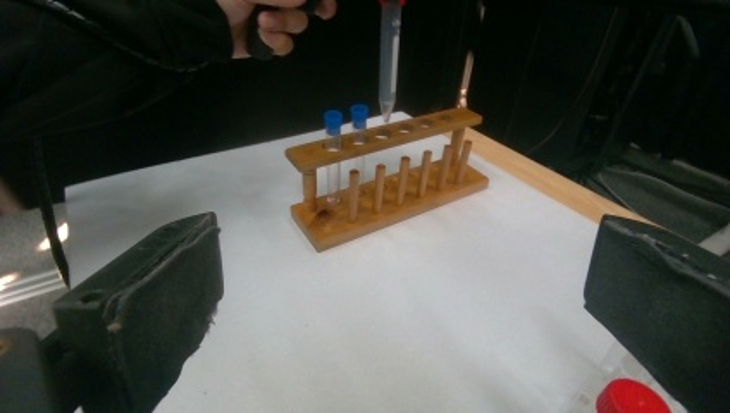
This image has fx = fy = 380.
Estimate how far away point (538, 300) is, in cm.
33.2
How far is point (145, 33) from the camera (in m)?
0.292
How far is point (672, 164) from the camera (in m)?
1.848
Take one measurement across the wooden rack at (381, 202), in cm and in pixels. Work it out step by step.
Actual size ≈ 19.3 cm
Edges: (304, 199), (466, 160)
Apparent size = sqrt((466 - 304)^2 + (199 - 160)^2) = 167 px
